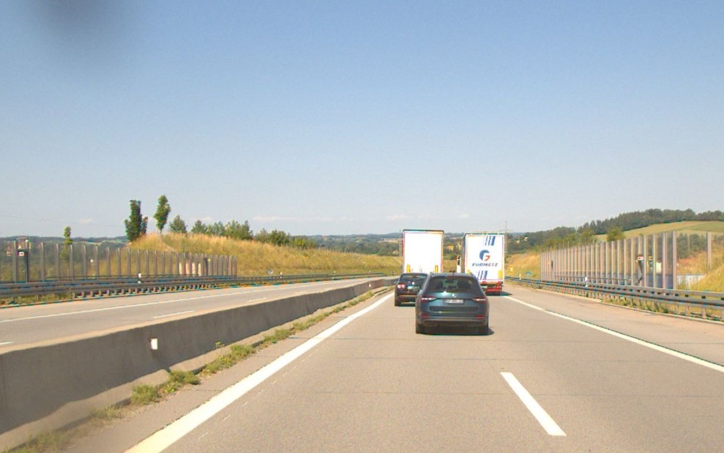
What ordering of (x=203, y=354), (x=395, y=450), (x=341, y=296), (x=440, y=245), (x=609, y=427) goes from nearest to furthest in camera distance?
1. (x=395, y=450)
2. (x=609, y=427)
3. (x=203, y=354)
4. (x=341, y=296)
5. (x=440, y=245)

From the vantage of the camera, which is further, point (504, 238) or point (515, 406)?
point (504, 238)

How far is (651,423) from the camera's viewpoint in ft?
32.6

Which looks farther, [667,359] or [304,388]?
[667,359]

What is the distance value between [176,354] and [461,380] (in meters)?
4.00

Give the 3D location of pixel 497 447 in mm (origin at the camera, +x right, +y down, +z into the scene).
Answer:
(1178, 1831, 8579)

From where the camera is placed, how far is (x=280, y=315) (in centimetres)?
2433

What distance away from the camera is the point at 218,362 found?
50.7 ft

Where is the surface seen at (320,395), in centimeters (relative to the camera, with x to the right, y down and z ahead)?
(-50, 198, 1232)

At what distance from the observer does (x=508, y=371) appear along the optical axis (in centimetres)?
1512

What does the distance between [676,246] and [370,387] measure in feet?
108

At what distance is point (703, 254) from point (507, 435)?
1607 inches

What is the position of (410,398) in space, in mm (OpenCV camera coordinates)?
(581, 1967, 11905)

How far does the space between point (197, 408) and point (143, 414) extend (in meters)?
0.61

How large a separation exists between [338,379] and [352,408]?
9.29 feet

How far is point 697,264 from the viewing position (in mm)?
46846

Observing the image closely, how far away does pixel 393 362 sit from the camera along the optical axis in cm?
1676

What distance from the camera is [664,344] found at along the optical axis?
20.8 m

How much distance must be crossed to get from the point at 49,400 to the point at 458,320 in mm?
13781

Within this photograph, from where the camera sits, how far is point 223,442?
8899mm

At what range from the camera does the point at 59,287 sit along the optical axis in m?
49.0

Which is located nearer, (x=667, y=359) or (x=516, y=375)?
(x=516, y=375)

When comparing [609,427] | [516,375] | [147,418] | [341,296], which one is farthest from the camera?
[341,296]
